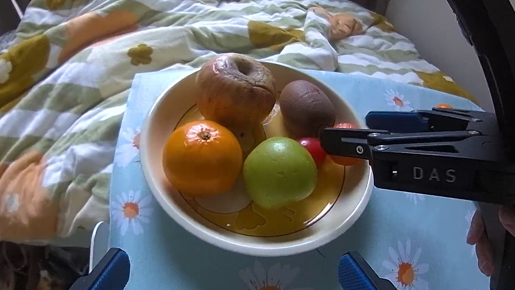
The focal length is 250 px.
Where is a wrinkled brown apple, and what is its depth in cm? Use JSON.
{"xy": [235, 86], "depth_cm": 17.6}
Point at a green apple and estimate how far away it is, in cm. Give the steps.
Position in the image: (280, 172)
Opposite edges: (245, 183), (312, 159)
Apparent span = sqrt((312 - 245)^2 + (183 - 159)^2) = 71 px
Real span ≈ 4.9 cm
Distance from the camera = focal length * real span / apparent span = 250 * 4.9 / 71 = 17.3 cm
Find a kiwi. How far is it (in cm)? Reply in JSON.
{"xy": [307, 108], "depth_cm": 20.7}
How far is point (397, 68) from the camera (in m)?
0.63
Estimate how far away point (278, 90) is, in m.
0.25
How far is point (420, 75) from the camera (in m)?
0.57
